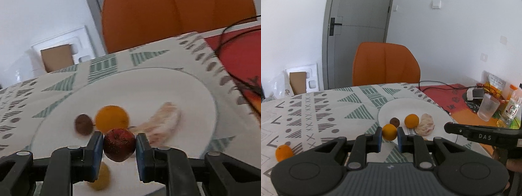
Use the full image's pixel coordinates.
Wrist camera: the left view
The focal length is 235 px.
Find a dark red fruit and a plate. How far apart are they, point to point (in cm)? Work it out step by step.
Dark red fruit: at (119, 144), depth: about 12.5 cm
Plate: at (192, 93), depth: about 25.5 cm
Gap across the image: about 8.4 cm
Depth gap = 25.5 - 12.5 = 13.0 cm
Total distance = sqrt(gap across the image^2 + depth gap^2) = sqrt(8.4^2 + 13.0^2) = 15.5 cm
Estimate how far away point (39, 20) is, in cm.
165.8
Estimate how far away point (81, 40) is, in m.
1.713
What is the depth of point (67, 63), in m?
1.759
